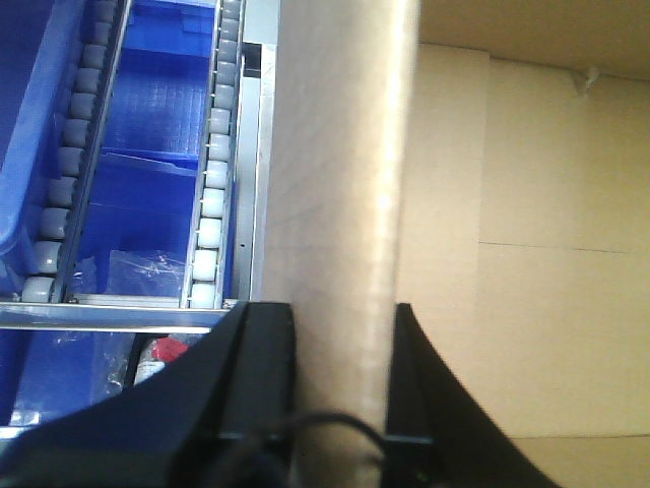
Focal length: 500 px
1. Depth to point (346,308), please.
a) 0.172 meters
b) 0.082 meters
b) 0.082 meters
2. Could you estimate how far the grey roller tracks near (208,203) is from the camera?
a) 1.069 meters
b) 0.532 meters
b) 0.532 meters
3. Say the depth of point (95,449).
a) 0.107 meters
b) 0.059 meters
b) 0.059 meters
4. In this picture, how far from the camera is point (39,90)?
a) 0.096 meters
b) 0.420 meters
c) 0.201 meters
b) 0.420 meters
